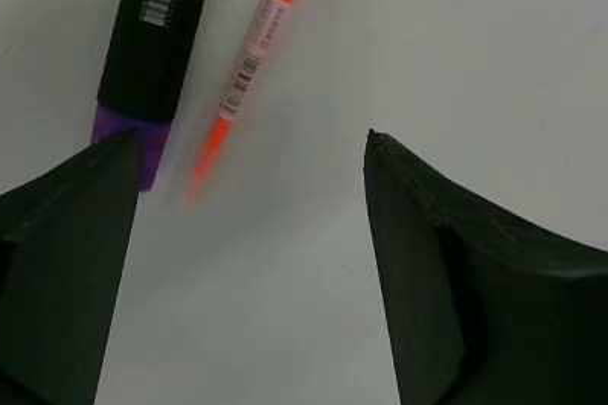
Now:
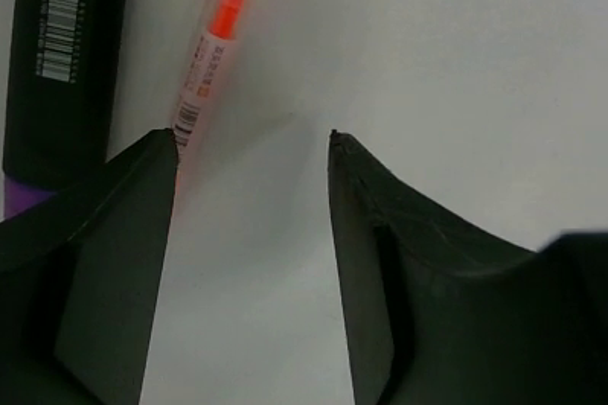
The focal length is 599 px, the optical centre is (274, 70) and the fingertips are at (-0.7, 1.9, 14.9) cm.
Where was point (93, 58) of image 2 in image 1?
[184, 9]
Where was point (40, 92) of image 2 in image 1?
[140, 33]
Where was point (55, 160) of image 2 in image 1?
[142, 91]
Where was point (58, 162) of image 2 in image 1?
[144, 93]
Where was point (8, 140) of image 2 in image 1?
[106, 74]
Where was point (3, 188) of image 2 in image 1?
[94, 115]
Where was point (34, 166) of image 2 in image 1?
[123, 96]
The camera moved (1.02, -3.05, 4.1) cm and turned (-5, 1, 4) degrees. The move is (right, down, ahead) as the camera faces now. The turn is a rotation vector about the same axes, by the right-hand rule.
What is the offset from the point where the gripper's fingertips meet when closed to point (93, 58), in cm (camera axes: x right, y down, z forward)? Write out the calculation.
Match in image 1: (184, 9)
Lens distortion: small
Without the rotation = (184, 9) rotated by (5, -1, -4) degrees = (166, -38)
Shift in y = -38 − 58 = -96 px
Pixels from centre = -38 − 70 = -108 px
Depth = (focal length × move down − pixels from centre × move ahead) / shift = (599 × (-3.05) − (-108) × 4.1) / (-96) = (-1826.95 − (-442.8)) / (-96) = -1384.15 / (-96) = 14.4 cm
Right of the camera = (x − centre x) × depth / focal length = (93 − 274) × 14.4 / 599 = -4.4 cm
Down from the camera = (y − centre y) × depth / focal length = (58 − 70) × 14.4 / 599 = -0.3 cm
From the fingertips = (right, down, depth) − fingertips = (-4.4, -0.3, 14.4) − (-0.7, 1.9, 14.9) = (-3.7, -2.2, -0.5) cm
Would closing now pinch that exact spot? maybe
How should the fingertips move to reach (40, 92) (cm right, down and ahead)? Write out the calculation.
Match in image 1: (140, 33)
Lens distortion: small
Without the rotation = (140, 33) rotated by (5, -1, -4) degrees = (124, -10)
Shift in y = -10 − 92 = -102 px
Pixels from centre = -10 − 70 = -80 px
Depth = (focal length × move down − pixels from centre × move ahead) / shift = (599 × (-3.05) − (-80) × 4.1) / (-102) = (-1826.95 − (-328)) / (-102) = -1498.95 / (-102) = 14.7 cm
Right of the camera = (x − centre x) × depth / focal length = (40 − 274) × 14.7 / 599 = -5.7 cm
Down from the camera = (y − centre y) × depth / focal length = (92 − 70) × 14.7 / 599 = 0.5 cm
From the fingertips = (right, down, depth) − fingertips = (-5.7, 0.5, 14.7) − (-0.7, 1.9, 14.9) = (-5.0, -1.4, -0.2) cm
Would closing now pinch that exact spot? no
